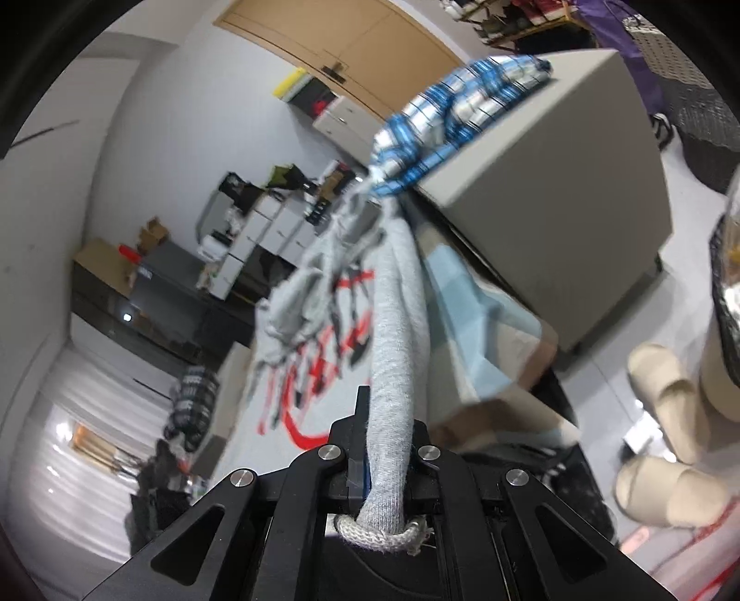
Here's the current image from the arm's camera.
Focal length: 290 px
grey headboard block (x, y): 569,194
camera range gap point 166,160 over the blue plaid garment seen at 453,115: 122.3 cm
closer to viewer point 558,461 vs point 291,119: point 558,461
